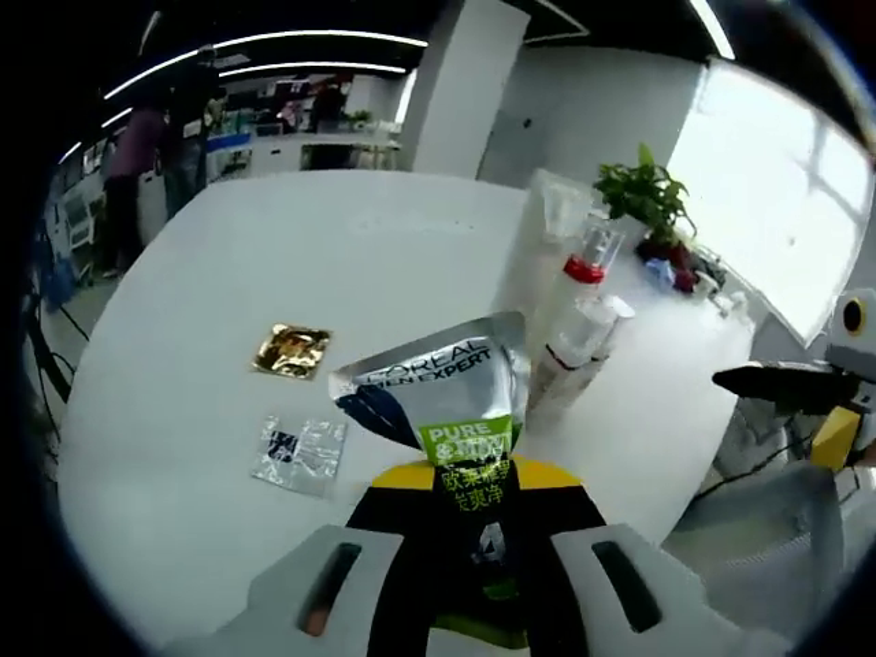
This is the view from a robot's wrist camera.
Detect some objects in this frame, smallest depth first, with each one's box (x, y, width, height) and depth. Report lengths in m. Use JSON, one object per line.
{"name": "clear plastic packet", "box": [252, 416, 94, 81], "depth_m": 0.167}
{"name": "clear bottle", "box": [527, 222, 96, 139], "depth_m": 0.204}
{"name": "gold foil packet", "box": [253, 323, 78, 56], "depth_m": 0.235}
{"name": "green potted plant", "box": [594, 144, 101, 123], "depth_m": 0.725}

